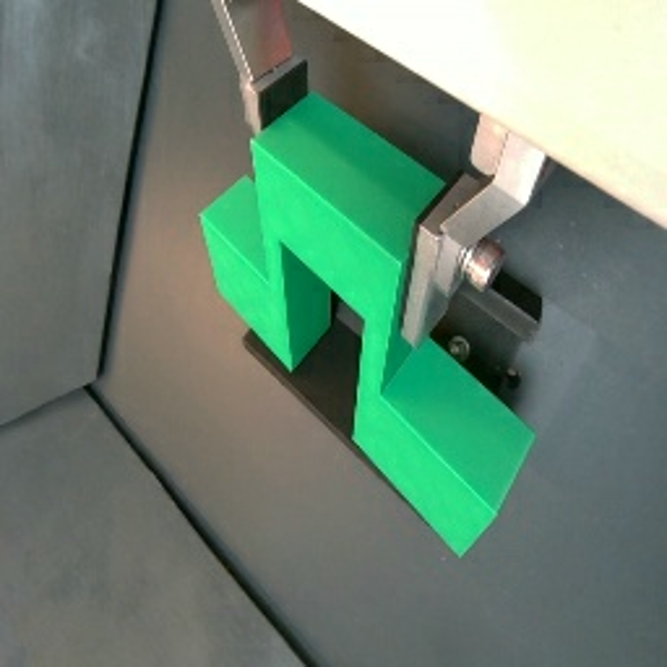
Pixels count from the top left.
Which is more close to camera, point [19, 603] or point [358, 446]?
point [358, 446]
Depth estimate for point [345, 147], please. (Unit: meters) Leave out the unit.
0.134
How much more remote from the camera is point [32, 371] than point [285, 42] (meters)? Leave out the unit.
0.195
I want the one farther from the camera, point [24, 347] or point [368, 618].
point [24, 347]
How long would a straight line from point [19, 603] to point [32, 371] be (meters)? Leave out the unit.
0.132
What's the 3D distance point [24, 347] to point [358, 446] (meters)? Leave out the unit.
0.290
